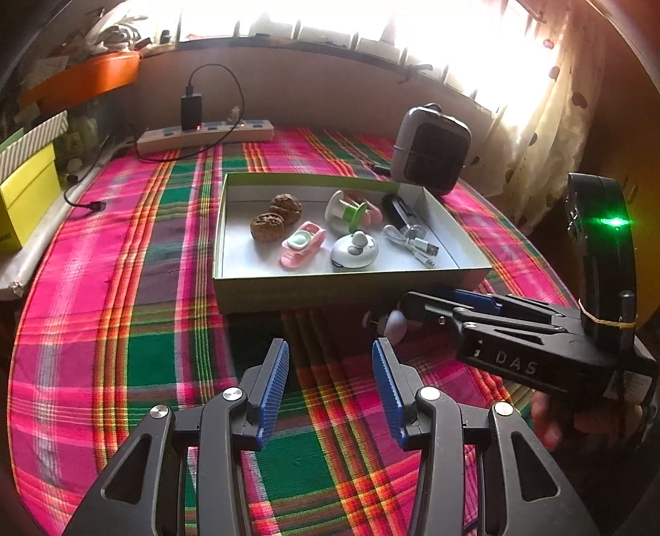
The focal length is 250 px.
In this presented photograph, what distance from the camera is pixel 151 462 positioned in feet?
0.136

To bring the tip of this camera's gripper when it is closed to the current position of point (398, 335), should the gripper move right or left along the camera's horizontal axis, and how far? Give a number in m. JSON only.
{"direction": "right", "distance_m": 0.046}

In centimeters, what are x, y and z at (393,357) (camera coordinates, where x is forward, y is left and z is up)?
(9.8, -2.6, -3.2)

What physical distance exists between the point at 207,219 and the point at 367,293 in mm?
167

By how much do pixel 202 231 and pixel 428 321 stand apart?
0.667 ft

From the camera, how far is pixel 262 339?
0.516 ft

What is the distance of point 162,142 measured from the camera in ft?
1.037

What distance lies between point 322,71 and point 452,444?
649 millimetres

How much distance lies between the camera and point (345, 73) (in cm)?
45.0

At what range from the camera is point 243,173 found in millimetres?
226

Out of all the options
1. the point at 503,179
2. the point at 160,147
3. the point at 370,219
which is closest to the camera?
the point at 370,219

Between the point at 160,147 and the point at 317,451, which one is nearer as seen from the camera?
the point at 317,451

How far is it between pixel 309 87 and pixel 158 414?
630 millimetres

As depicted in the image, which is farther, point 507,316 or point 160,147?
point 160,147

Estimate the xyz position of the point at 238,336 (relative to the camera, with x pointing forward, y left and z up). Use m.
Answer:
(0.155, 0.059, -0.036)

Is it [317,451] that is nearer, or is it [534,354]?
[534,354]

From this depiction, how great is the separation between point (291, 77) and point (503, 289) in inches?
22.77

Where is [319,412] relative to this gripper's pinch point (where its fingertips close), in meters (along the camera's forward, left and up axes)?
(0.003, 0.005, -0.042)

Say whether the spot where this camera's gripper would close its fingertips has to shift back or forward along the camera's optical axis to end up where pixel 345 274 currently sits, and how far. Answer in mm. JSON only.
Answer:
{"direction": "forward", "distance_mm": 28}

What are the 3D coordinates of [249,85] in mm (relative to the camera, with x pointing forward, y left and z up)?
(419, 176, 429)

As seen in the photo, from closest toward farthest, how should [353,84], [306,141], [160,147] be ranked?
[160,147]
[306,141]
[353,84]

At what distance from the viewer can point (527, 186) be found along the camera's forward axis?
2.043 feet

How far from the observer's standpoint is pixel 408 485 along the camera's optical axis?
108 mm

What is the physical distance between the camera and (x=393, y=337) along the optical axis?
0.162 meters

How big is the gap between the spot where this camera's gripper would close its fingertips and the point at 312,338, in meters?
0.038

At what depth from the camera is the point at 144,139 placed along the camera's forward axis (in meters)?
0.304

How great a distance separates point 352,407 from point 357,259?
111mm
